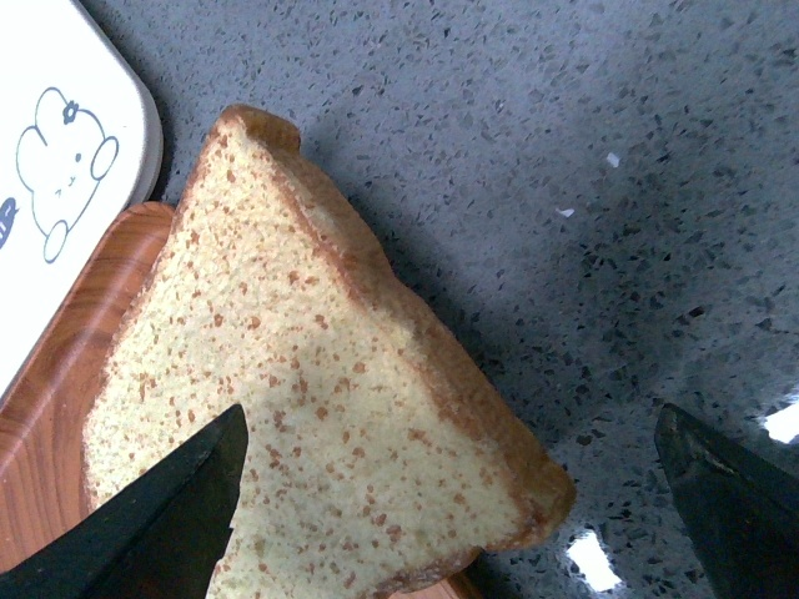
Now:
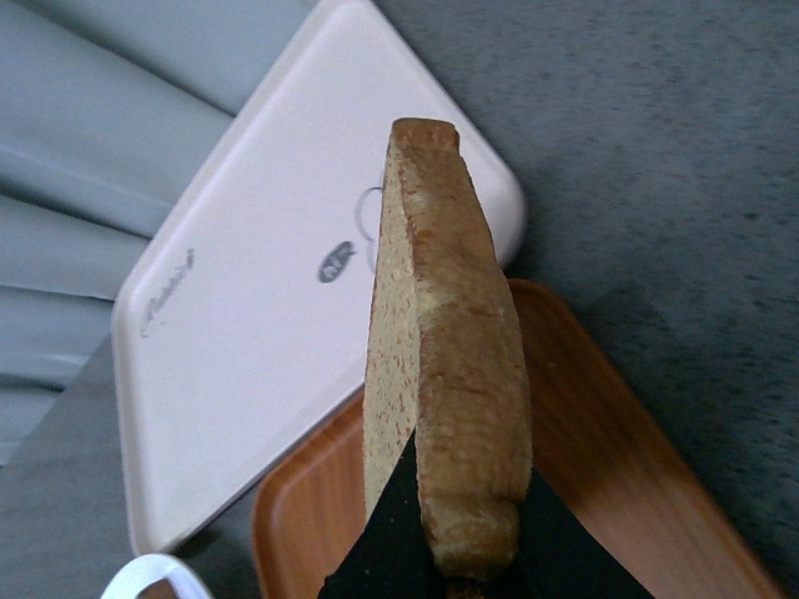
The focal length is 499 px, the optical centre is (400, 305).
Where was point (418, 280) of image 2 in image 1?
moved
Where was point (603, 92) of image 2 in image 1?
out of view
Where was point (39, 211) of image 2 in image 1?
out of view
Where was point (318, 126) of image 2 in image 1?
out of view
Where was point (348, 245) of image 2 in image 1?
[13, 201]
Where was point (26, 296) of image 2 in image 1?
out of view
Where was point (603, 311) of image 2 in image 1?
hidden
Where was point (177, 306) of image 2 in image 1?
out of view
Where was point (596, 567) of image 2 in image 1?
on the gripper
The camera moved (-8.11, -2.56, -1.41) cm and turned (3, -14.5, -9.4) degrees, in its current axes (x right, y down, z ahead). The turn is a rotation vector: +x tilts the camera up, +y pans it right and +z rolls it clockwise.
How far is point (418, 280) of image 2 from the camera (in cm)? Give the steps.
Match in image 1: it moved, so can't triangulate
Depth by eye ~ 8.1 cm
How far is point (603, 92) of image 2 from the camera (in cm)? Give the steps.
Match in image 1: out of view, so can't triangulate
Depth by eye ~ 20.7 cm
